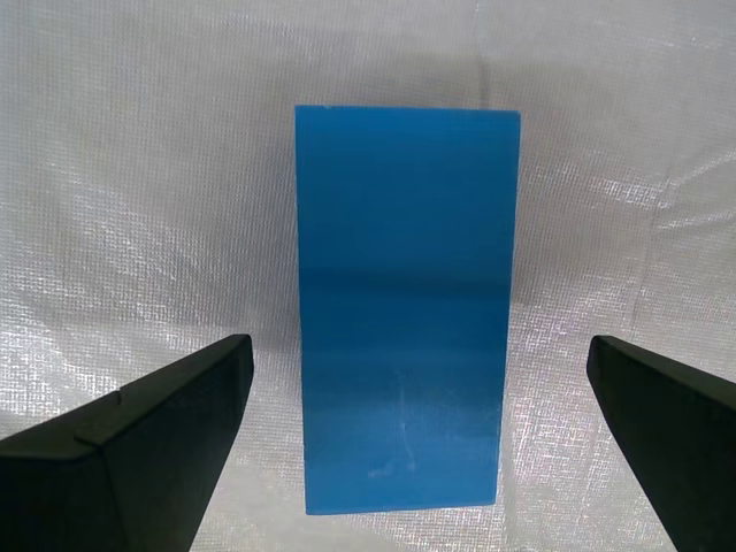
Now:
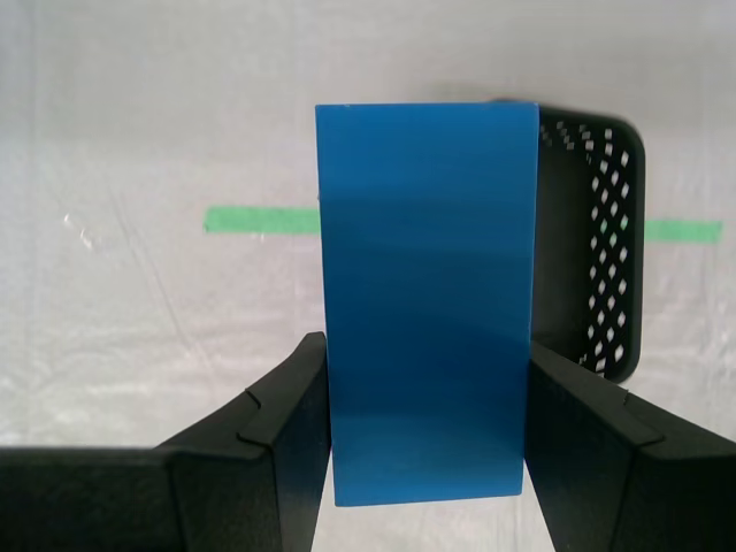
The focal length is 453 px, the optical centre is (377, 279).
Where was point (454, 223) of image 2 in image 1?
moved
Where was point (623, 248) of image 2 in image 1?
out of view
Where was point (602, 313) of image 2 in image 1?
out of view
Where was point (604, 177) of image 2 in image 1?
out of view
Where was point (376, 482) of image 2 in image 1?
moved
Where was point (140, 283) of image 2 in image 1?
out of view
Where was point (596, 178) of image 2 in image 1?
out of view
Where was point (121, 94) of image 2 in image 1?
out of view
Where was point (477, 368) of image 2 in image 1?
moved
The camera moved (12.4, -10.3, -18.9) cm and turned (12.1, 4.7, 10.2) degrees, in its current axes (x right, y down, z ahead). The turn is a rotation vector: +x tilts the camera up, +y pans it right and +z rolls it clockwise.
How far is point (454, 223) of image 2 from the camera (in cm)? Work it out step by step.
Same point in image 1: it moved, so can't triangulate
Depth by eye ≈ 8.2 cm
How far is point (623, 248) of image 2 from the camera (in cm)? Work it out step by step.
Same point in image 1: out of view, so can't triangulate
Depth by eye ≈ 33.1 cm
